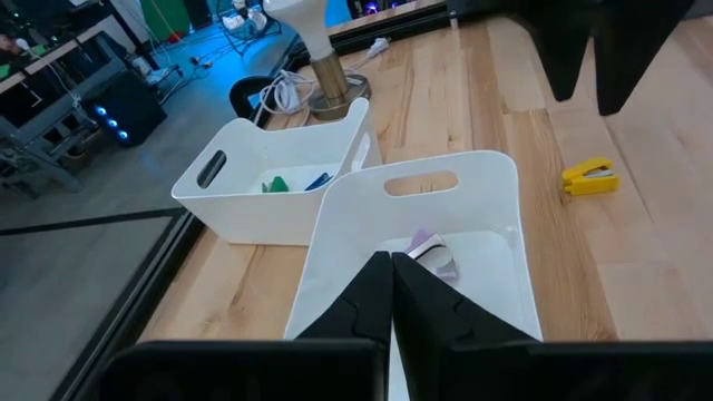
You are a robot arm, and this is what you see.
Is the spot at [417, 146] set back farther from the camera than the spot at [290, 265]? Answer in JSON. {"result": true}
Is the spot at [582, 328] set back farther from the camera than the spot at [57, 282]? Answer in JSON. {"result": false}
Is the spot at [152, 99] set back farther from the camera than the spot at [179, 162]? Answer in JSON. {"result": true}
